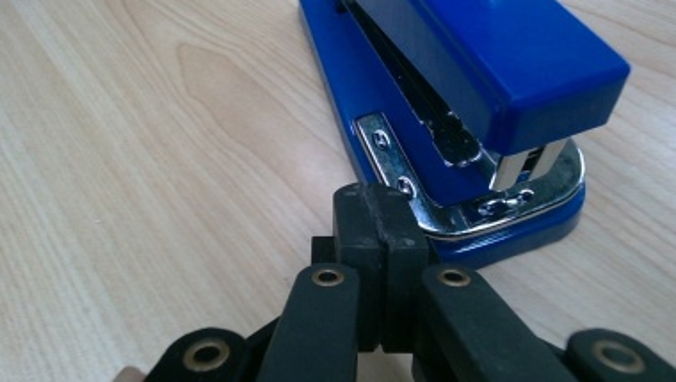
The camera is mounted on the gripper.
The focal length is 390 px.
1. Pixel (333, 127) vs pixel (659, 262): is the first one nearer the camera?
No.
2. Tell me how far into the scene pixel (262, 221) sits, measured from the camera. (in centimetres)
12.1
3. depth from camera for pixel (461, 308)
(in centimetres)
6.3
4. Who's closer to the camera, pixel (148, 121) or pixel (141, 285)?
pixel (141, 285)
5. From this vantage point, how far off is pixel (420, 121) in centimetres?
11.7
